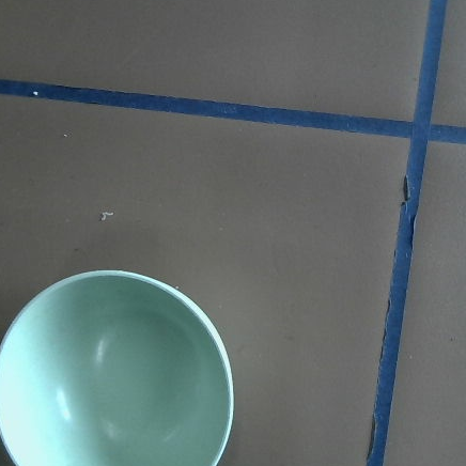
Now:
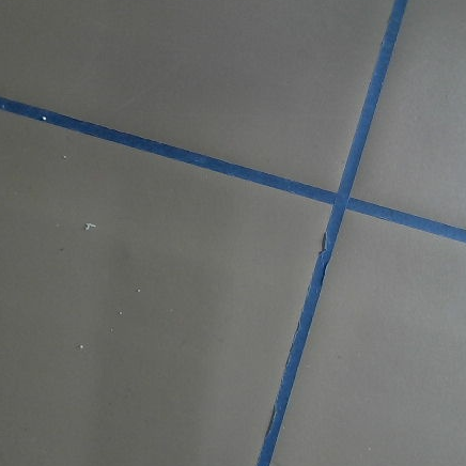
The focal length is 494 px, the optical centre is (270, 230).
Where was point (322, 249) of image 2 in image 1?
[405, 199]
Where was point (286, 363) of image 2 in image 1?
[381, 357]
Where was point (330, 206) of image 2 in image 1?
[407, 141]
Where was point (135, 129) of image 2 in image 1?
[144, 87]
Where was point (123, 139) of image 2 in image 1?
[132, 101]
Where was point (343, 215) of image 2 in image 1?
[426, 149]
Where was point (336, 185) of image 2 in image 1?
[410, 112]
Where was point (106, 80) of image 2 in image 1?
[102, 34]
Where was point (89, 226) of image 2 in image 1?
[105, 215]
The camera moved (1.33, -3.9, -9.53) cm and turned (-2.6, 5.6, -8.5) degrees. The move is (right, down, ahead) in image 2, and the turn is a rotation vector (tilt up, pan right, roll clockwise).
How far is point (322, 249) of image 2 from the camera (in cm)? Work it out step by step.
Match in image 1: (405, 199)
Lens distortion: small
With the camera's turn undone = (405, 199) rotated by (2.6, -5.6, 8.5) degrees = (359, 194)
Shift in y = 194 - 249 = -55 px
Pixels from centre = 194 - 230 = -36 px
Depth = (focal length · move down - pixels from centre · move ahead) / shift = (494 · (-3.9) - (-36) · (-9.53)) / (-55) = (-1926.6 - 343.08) / (-55) = -2269.68 / (-55) = 41.3 cm
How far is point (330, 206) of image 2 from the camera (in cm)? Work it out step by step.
Match in image 1: (407, 141)
Lens distortion: small
With the camera's turn undone = (407, 141) rotated by (2.6, -5.6, 8.5) degrees = (370, 138)
Shift in y = 138 - 206 = -68 px
Pixels from centre = 138 - 230 = -92 px
Depth = (focal length · move down - pixels from centre · move ahead) / shift = (494 · (-3.9) - (-92) · (-9.53)) / (-68) = (-1926.6 - 876.76) / (-68) = -2803.36 / (-68) = 41.2 cm
